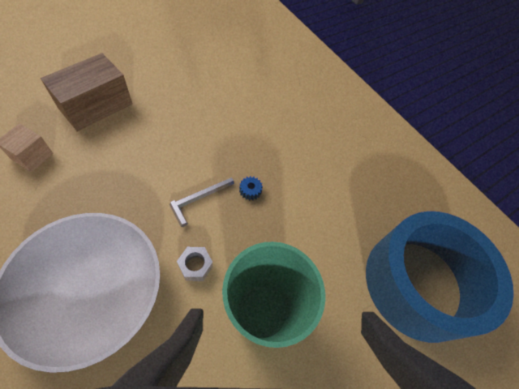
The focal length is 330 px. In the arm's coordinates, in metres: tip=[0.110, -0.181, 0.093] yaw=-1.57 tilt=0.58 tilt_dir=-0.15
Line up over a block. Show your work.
Block: pixel (25, 147)
Where the gripper would land: (263, 340)
Gap right in the image ≈ -0.212 m
Gap up in the image ≈ 0.159 m
Image right, in the arm's axes = (cos(yaw), sin(yaw)) = (cos(-1.57), sin(-1.57)) = (0.001, -1.000)
Image up, in the arm's axes = (-sin(yaw), cos(yaw)) = (1.000, 0.001)
Move = gap right × image right + gap up × image up = -0.212 × (0.001, -1.000) + 0.159 × (1.000, 0.001) = (0.159, 0.212) m
Target = tip + move = (0.110, -0.181) + (0.159, 0.212) = (0.269, 0.031) m
Length of the move = √(0.159² + 0.212²) = 0.265 m
Lined up to begin with (within 0.02 m)? 0.265 ≥ 0.02, so no
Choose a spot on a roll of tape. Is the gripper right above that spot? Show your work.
Roll of tape: pixel (466, 266)
Where the gripper would land: (263, 340)
Gap right in the image ≈ 0.188 m
Gap up in the image ≈ 0.070 m
Image right, in the arm's axes = (cos(yaw), sin(yaw)) = (cos(-1.57), sin(-1.57)) = (0.001, -1.000)
Image up, in the arm's axes = (-sin(yaw), cos(yaw)) = (1.000, 0.001)
Move = gap right × image right + gap up × image up = 0.188 × (0.001, -1.000) + 0.070 × (1.000, 0.001) = (0.070, -0.188) m
Target = tip + move = (0.110, -0.181) + (0.070, -0.188) = (0.180, -0.369) m
Length of the move = √(0.070² + (-0.188)²) = 0.201 m
Lined up (within 0.02 m)? 0.201 ≥ 0.02, so no
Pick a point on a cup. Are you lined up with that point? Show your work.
Cup: pixel (273, 294)
Where the gripper would land: (263, 340)
Gap right in the image ≈ 0.017 m
Gap up in the image ≈ 0.043 m
Image right, in the arm's axes = (cos(yaw), sin(yaw)) = (cos(-1.57), sin(-1.57)) = (0.001, -1.000)
Image up, in the arm's axes = (-sin(yaw), cos(yaw)) = (1.000, 0.001)
Move = gap right × image right + gap up × image up = 0.017 × (0.001, -1.000) + 0.043 × (1.000, 0.001) = (0.043, -0.017) m
Target = tip + move = (0.110, -0.181) + (0.043, -0.017) = (0.153, -0.198) m
Length of the move = √(0.043² + (-0.017)²) = 0.046 m
Lined up (within 0.02 m)? 0.046 ≥ 0.02, so no
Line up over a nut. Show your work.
Nut: pixel (190, 255)
Where the gripper would land: (263, 340)
Gap right in the image ≈ -0.056 m
Gap up in the image ≈ 0.072 m
Image right, in the arm's axes = (cos(yaw), sin(yaw)) = (cos(-1.57), sin(-1.57)) = (0.001, -1.000)
Image up, in the arm's axes = (-sin(yaw), cos(yaw)) = (1.000, 0.001)
Move = gap right × image right + gap up × image up = -0.056 × (0.001, -1.000) + 0.072 × (1.000, 0.001) = (0.072, 0.056) m
Target = tip + move = (0.110, -0.181) + (0.072, 0.056) = (0.182, -0.125) m
Length of the move = √(0.072² + 0.056²) = 0.091 m
Lined up to begin with (within 0.02 m)? 0.091 ≥ 0.02, so no
